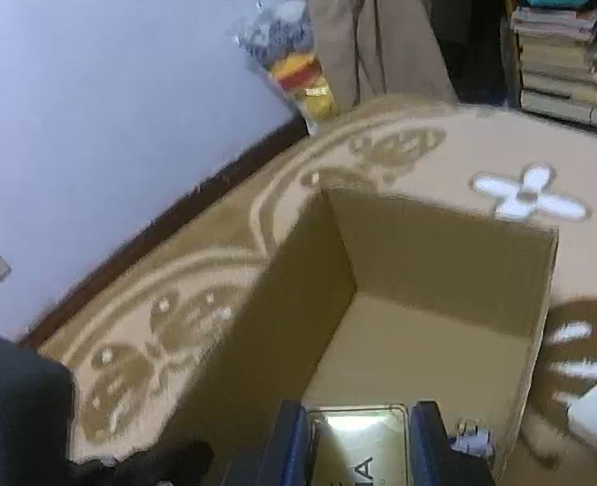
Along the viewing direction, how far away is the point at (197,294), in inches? 18.5 in
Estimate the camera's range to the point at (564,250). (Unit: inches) 13.6 in
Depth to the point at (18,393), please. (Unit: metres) 0.094 m
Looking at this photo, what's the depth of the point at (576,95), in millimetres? 969 mm
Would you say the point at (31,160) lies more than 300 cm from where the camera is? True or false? False
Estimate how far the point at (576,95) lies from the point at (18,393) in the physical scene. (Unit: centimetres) 118.3 cm
